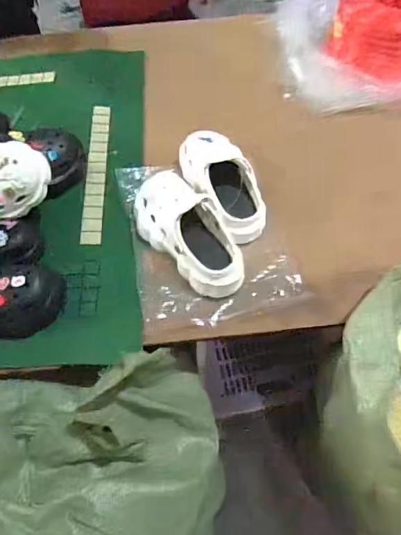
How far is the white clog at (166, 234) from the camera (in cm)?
74.4
